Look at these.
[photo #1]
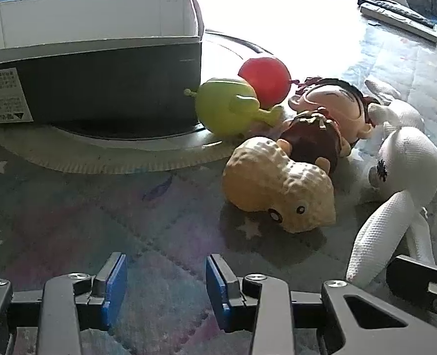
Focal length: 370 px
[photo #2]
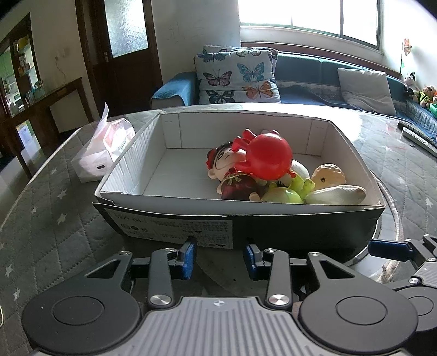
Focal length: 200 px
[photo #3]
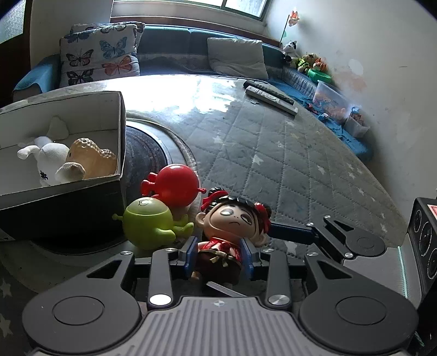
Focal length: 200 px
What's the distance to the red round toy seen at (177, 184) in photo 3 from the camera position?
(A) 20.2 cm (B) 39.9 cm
(A) 20.2 cm
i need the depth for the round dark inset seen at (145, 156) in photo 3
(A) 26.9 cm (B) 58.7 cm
(A) 26.9 cm
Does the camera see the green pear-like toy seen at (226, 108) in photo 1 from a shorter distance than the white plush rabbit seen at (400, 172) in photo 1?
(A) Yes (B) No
(B) No
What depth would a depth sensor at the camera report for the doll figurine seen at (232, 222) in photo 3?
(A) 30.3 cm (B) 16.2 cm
(B) 16.2 cm
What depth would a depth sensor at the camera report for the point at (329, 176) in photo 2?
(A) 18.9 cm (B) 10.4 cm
(A) 18.9 cm
